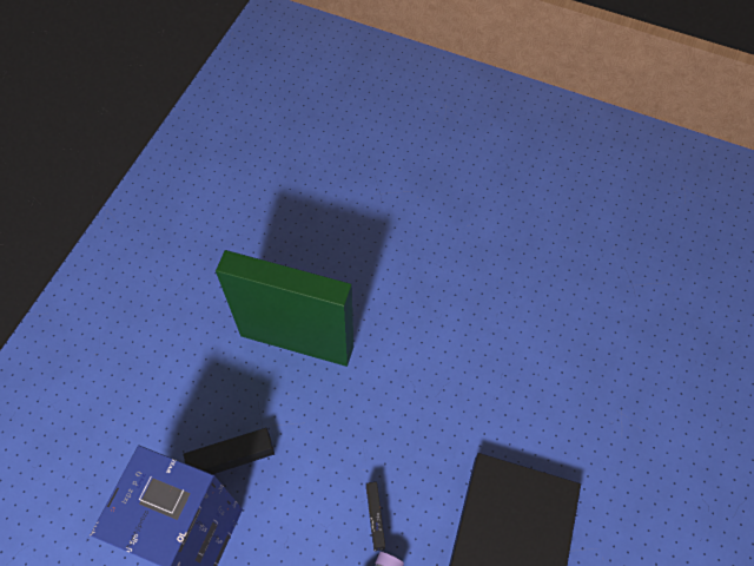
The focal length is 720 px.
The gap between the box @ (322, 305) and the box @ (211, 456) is 11 centimetres.
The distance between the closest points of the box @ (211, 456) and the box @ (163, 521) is 1 centimetre.
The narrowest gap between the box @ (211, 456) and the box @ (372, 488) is 12 centimetres.
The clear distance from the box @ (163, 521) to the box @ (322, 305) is 20 centimetres.
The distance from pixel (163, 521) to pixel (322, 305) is 27 centimetres.
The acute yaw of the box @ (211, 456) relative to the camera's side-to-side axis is 18 degrees.
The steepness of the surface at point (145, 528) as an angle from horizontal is 0 degrees.
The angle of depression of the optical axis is 63 degrees.
